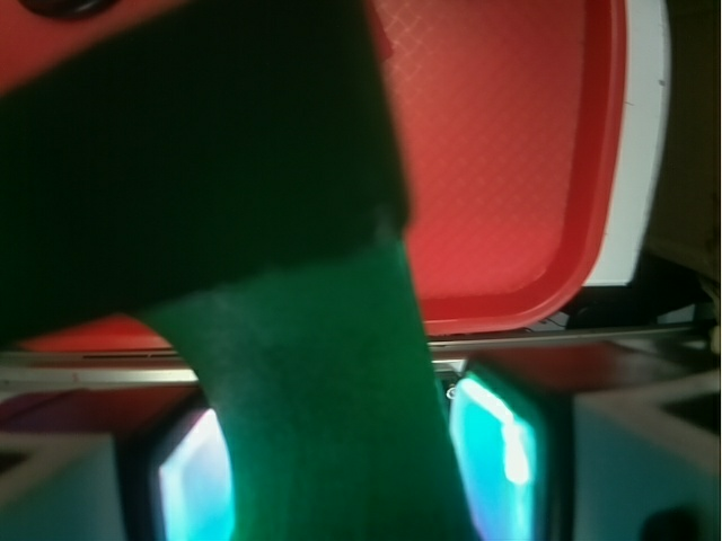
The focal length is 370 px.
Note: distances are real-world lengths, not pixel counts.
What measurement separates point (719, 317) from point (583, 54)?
0.676 feet

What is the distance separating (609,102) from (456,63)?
90 mm

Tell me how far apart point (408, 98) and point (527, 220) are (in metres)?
0.103

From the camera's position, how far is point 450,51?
19.5cm

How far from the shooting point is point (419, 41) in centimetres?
19.3

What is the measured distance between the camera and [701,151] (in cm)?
20.9

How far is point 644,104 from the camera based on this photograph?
8.57 inches

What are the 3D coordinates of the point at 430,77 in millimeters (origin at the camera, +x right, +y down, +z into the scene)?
(48, -109, 199)

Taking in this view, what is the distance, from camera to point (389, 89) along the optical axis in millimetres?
200

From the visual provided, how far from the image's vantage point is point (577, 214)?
0.219 m

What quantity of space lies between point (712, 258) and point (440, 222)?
0.188 metres

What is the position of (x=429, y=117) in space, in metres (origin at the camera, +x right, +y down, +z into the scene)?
(0.048, -0.089, 0.206)

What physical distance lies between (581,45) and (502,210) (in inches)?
3.99

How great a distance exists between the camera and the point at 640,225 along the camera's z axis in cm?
24.2

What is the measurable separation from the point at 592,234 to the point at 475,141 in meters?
0.090

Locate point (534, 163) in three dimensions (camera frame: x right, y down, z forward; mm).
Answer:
(112, -66, 214)

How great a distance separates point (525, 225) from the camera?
22.7 centimetres

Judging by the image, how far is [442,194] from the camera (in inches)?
8.67
